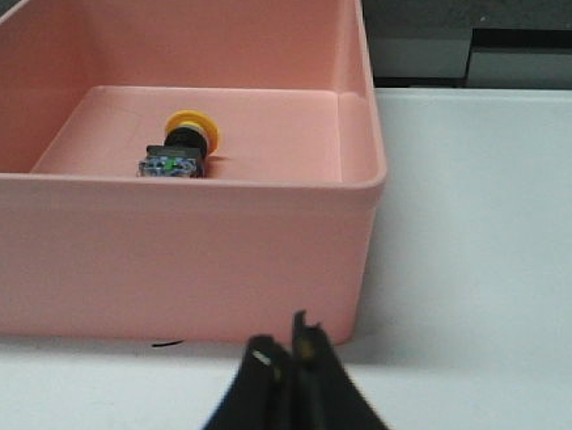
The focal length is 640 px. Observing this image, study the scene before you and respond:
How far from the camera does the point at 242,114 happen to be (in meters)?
0.535

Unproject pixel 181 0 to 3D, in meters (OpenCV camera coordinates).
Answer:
(-0.087, -0.177, 0.531)

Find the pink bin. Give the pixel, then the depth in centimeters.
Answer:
(123, 251), 28.8 centimeters

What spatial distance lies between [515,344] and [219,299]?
0.153 m

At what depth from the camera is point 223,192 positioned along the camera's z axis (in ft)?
0.870

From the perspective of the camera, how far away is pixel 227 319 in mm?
315

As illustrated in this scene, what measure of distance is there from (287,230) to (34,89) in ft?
0.916

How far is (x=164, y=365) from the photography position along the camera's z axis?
12.50 inches

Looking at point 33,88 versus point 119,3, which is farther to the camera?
point 119,3

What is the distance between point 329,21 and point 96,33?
199mm

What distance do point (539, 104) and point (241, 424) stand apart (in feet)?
1.761

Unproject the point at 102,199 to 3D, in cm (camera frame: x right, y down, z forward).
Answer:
(-7.7, -0.6, 27.0)

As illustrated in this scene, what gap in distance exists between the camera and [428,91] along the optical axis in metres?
0.578

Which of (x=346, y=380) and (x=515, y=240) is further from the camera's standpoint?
(x=515, y=240)

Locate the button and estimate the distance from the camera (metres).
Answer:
[182, 147], 0.425 metres

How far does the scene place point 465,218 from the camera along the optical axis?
1.388ft

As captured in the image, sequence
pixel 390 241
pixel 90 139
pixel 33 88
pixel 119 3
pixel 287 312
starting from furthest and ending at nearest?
pixel 119 3, pixel 90 139, pixel 33 88, pixel 390 241, pixel 287 312

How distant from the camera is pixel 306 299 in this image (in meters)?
0.304

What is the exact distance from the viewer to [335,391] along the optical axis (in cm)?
9.0
